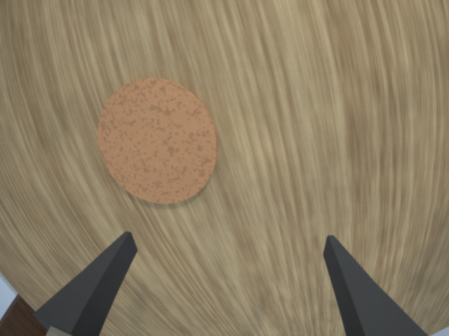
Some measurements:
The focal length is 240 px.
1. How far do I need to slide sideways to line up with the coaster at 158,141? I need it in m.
0.046 to the left
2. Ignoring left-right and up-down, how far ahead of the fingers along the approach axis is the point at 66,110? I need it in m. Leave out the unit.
0.050
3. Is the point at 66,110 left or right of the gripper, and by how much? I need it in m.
0.125 to the left
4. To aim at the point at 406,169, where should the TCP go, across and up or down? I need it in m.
0.131 to the right, then 0.022 up
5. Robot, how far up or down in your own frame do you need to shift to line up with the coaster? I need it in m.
0.045 up
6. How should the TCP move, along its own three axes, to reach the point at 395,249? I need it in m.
0.150 to the right, then 0.063 down, then 0.048 forward
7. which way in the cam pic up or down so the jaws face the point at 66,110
up
